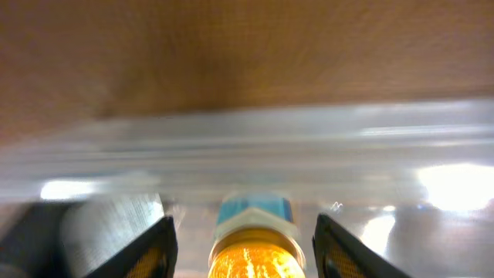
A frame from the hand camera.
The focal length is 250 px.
Operator: How far do I need to slide sideways to line up with the amber bottle at (255, 246)?
Robot: Right by 0.4 centimetres.
Operator: What's the camera's distance to the amber bottle at (255, 246)?
Robot: 9.8 centimetres.
Operator: In the gripper's frame of reference, is the amber bottle at (255, 246) up or down from the jaws' axis, and how much?
Robot: Down by 0.9 centimetres.
